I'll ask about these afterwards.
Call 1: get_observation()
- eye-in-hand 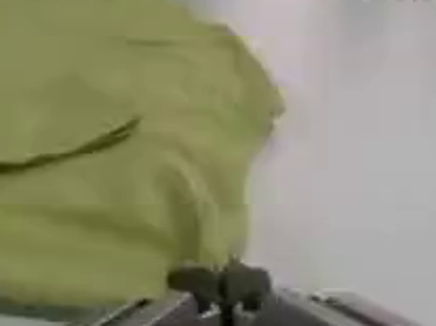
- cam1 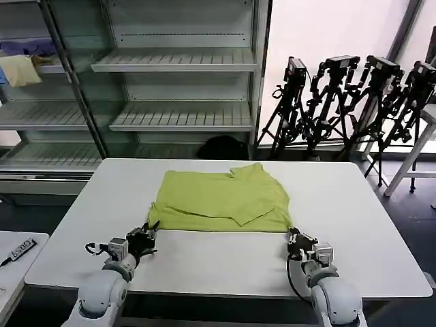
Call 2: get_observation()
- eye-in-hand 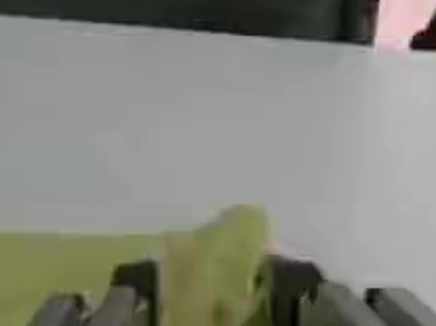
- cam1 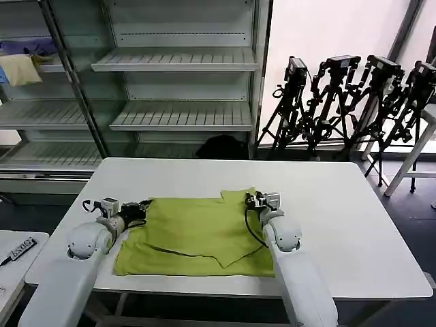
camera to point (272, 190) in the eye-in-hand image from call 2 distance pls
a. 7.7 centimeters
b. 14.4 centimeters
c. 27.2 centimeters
c. 27.2 centimeters
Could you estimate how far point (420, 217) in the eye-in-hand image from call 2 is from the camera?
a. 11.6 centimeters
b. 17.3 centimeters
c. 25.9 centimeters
c. 25.9 centimeters
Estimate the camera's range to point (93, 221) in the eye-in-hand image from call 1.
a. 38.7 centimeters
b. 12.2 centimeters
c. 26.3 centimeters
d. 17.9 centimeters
c. 26.3 centimeters
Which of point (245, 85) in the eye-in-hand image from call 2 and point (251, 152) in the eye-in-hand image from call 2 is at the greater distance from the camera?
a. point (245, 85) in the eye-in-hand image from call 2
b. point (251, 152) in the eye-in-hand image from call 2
a. point (245, 85) in the eye-in-hand image from call 2
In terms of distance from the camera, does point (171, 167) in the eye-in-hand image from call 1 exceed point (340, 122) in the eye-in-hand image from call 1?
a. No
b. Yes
a. No
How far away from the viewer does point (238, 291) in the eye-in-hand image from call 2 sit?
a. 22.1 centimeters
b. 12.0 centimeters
a. 22.1 centimeters
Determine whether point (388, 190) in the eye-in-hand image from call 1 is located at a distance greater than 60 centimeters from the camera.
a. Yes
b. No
b. No
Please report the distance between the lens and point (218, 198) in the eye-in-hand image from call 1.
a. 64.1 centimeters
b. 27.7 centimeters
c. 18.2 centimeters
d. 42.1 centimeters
b. 27.7 centimeters
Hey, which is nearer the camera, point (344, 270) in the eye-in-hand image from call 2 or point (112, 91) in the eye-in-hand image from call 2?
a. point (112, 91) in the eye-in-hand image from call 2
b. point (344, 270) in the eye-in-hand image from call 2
b. point (344, 270) in the eye-in-hand image from call 2
